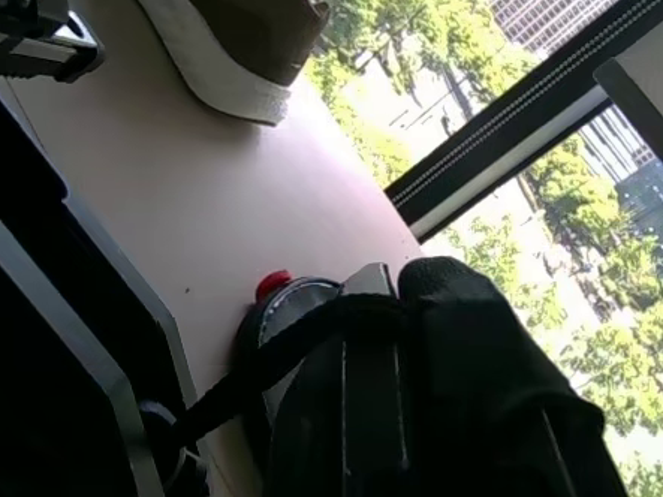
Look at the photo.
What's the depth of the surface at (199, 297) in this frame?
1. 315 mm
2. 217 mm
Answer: 1
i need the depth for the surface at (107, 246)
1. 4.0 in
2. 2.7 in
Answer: 1
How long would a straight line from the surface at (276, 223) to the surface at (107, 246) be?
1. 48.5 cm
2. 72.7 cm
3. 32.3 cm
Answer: 3
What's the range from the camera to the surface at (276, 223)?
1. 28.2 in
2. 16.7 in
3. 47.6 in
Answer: 2
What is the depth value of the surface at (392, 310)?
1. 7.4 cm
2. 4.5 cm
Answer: 1
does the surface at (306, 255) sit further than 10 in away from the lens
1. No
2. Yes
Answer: 2
